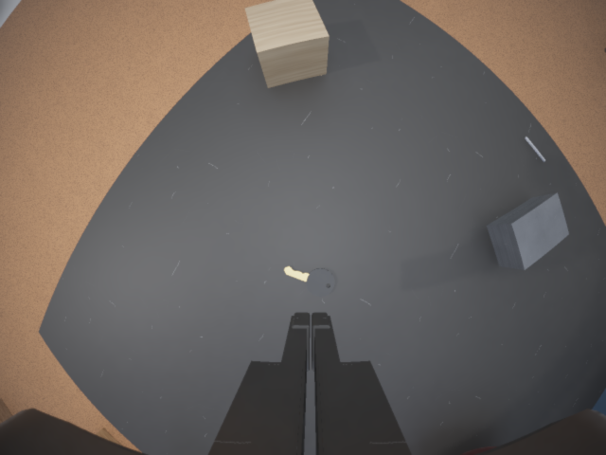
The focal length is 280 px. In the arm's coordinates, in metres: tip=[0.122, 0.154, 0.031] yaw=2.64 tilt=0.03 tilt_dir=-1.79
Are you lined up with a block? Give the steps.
Block: at (528, 231)
Going straight down, the gripper lands at: (311, 298)
Offset right in the image ≈ 0.207 m
Offset up in the image ≈ 0.059 m
Image right, in the arm's axes = (cos(yaw), sin(yaw)) = (cos(2.64), sin(2.64)) = (-0.877, 0.481)
Image up, in the arm's axes = (-sin(yaw), cos(yaw)) = (-0.481, -0.877)
Move = offset right × image right + offset up × image up = 0.207 × (-0.877, 0.481) + 0.059 × (-0.481, -0.877) = (-0.210, 0.048) m
Goal = tip + move = (0.122, 0.154) + (-0.210, 0.048) = (-0.088, 0.202) m
Length of the move = √((-0.210)² + 0.048²) = 0.215 m
Lined up (within 0.02 m)? 0.215 ≥ 0.02, so no
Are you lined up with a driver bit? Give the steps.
Driver bit: at (535, 149)
Going straight down, the gripper lands at: (311, 298)
Offset right in the image ≈ 0.274 m
Offset up in the image ≈ 0.158 m
Image right, in the arm's axes = (cos(yaw), sin(yaw)) = (cos(2.64), sin(2.64)) = (-0.877, 0.481)
Image up, in the arm's axes = (-sin(yaw), cos(yaw)) = (-0.481, -0.877)
Move = offset right × image right + offset up × image up = 0.274 × (-0.877, 0.481) + 0.158 × (-0.481, -0.877) = (-0.316, -0.007) m
Goal = tip + move = (0.122, 0.154) + (-0.316, -0.007) = (-0.194, 0.147) m
Length of the move = √((-0.316)² + (-0.007)²) = 0.316 m
Lined up (within 0.02 m)? 0.316 ≥ 0.02, so no
